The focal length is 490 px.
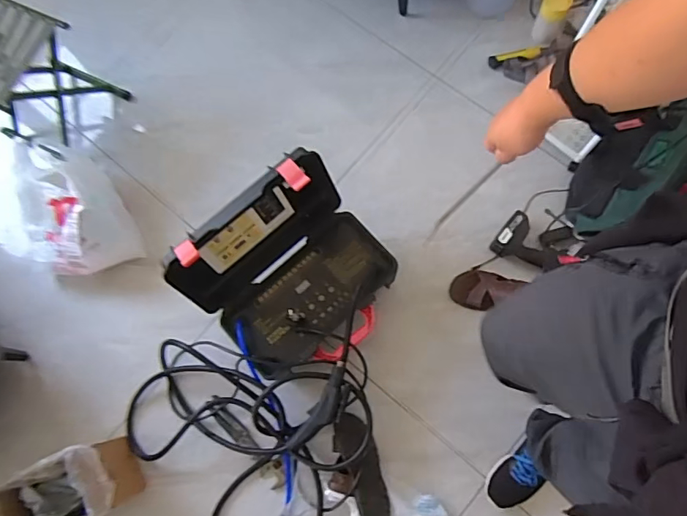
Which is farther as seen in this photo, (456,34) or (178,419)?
(456,34)

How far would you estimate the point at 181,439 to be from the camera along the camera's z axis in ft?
3.92

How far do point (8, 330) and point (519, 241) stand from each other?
1331 mm

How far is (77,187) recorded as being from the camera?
127.8cm

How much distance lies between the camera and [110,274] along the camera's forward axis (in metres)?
1.33

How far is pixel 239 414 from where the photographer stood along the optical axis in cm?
120.5

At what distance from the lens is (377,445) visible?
3.823 ft

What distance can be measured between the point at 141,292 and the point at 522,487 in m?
1.11

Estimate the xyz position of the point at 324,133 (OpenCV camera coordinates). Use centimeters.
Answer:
(-5.4, -35.2, 143.3)

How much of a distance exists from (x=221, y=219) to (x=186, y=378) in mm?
462

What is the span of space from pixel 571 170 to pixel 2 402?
5.248ft

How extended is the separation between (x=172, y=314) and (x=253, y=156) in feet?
1.66

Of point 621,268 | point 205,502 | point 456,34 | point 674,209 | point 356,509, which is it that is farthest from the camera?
point 456,34

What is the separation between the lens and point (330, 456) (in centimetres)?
115.6

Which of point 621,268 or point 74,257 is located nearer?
point 621,268

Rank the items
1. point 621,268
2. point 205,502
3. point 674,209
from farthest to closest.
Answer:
point 205,502
point 621,268
point 674,209

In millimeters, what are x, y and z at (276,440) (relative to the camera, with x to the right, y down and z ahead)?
(-163, 441, 1161)

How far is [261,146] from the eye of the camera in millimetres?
1458

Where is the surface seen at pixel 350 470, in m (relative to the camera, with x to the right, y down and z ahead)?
(0.015, 0.500, 1.121)

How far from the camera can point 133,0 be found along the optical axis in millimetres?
1816

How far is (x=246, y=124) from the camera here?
145.9 centimetres

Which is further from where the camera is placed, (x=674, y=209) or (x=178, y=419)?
(x=178, y=419)

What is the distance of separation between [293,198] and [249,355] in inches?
15.07
